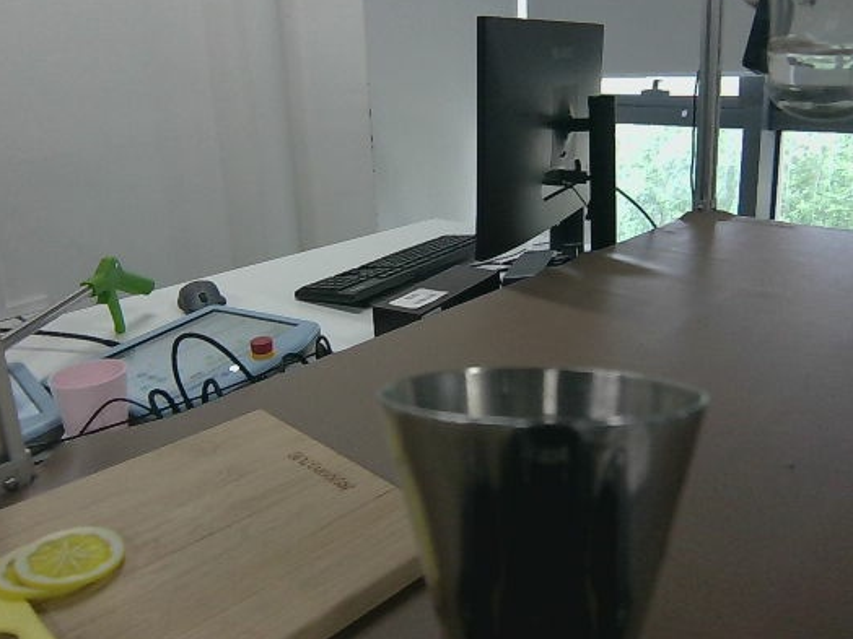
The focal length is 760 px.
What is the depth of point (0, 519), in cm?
48.6
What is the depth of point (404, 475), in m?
0.162
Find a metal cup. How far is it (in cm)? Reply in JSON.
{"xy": [541, 472], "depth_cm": 14.6}
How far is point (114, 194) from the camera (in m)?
2.489
